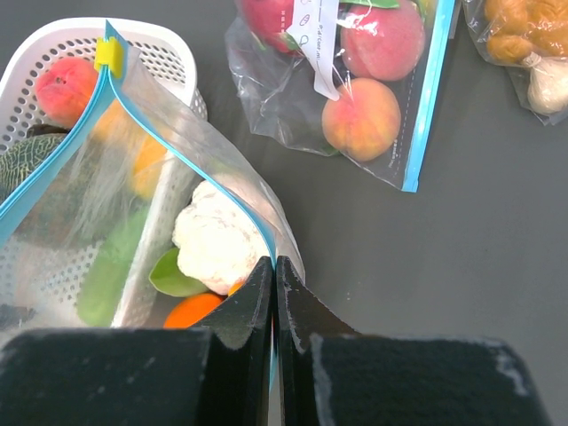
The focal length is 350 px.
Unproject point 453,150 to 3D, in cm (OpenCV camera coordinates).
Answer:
(16.9, -6.5, 34.5)

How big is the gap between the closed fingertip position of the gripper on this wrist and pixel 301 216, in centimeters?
22.1

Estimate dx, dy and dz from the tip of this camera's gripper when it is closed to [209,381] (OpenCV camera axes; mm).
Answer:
(-3, -4, -116)

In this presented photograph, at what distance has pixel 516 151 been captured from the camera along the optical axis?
332mm

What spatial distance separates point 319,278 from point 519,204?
0.660 feet

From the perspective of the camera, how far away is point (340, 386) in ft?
0.10

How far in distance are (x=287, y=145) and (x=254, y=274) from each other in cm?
26.4

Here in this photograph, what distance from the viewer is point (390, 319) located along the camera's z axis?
331 mm

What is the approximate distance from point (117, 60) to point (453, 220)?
308 millimetres

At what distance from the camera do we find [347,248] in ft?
1.15

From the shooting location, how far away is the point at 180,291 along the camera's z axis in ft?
1.07

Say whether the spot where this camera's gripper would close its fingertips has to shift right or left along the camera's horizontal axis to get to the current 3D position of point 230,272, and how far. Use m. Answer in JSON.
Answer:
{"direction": "left", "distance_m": 0.043}

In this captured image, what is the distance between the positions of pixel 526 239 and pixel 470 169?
81mm

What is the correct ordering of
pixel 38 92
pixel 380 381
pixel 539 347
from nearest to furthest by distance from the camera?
1. pixel 380 381
2. pixel 539 347
3. pixel 38 92

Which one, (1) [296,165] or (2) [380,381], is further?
(1) [296,165]

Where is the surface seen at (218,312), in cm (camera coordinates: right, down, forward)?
(-1.7, 2.5, 8.8)

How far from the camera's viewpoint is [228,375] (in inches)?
1.68

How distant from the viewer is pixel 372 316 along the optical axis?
0.34 m

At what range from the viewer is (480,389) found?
31mm

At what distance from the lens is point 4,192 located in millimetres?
304

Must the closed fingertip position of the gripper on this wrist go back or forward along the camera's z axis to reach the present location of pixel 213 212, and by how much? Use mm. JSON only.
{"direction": "forward", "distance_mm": 159}

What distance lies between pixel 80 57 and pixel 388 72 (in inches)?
14.04

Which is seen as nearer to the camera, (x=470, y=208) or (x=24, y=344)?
(x=24, y=344)

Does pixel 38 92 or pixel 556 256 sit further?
pixel 38 92

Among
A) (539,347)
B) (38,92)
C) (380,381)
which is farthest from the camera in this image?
(38,92)

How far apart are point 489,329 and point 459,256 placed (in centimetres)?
6.9

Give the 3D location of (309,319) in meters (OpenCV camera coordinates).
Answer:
(0.006, 0.025, 0.085)
